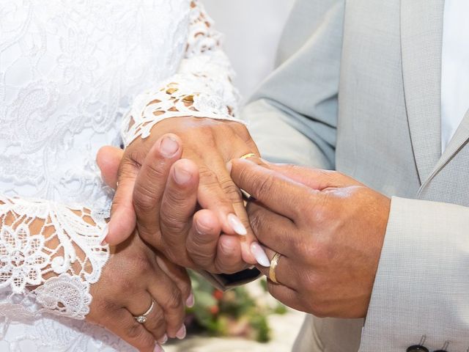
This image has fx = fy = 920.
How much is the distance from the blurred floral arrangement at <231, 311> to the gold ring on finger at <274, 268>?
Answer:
about 30 inches
